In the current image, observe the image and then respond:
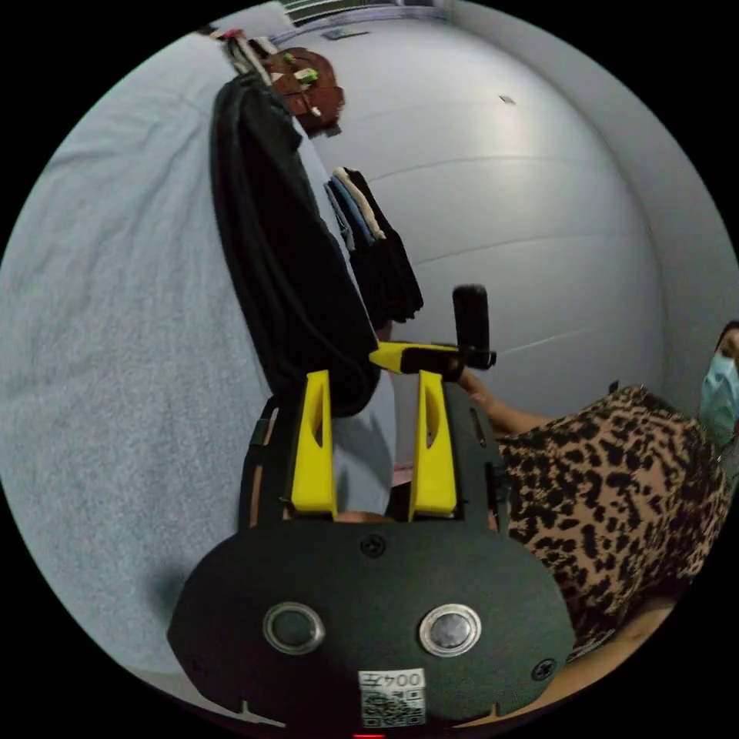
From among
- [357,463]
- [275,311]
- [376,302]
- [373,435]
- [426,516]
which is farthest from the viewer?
[376,302]

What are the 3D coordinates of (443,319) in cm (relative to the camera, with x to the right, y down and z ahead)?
(40.6, -34.3, 123.0)

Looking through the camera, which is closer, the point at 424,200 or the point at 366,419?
the point at 366,419

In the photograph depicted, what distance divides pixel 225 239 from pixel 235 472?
0.202 meters

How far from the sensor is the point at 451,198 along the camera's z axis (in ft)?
3.229

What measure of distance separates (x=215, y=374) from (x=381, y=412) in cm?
51.3

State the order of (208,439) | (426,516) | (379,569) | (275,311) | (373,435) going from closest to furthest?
1. (379,569)
2. (426,516)
3. (208,439)
4. (275,311)
5. (373,435)

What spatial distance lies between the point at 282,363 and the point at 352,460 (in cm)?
20.5

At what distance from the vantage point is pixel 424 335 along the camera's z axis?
127.9cm

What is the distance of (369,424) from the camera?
0.469m

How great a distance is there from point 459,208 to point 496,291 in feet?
1.812

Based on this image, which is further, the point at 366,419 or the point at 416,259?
the point at 416,259

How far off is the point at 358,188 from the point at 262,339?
0.950 metres

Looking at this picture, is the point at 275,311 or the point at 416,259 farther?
the point at 416,259

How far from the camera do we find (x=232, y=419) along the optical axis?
13.2 centimetres

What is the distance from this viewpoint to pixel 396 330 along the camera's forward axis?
1295 millimetres

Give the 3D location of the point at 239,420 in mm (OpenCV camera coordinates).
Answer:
(-101, 32, 138)

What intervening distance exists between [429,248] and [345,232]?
0.567 metres

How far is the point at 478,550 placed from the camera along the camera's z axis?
0.043 meters

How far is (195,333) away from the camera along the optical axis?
0.114 metres

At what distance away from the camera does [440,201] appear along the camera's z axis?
1002 millimetres

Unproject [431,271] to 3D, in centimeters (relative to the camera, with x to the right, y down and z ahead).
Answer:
(32.9, -62.0, 115.2)

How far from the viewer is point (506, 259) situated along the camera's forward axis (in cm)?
103.8
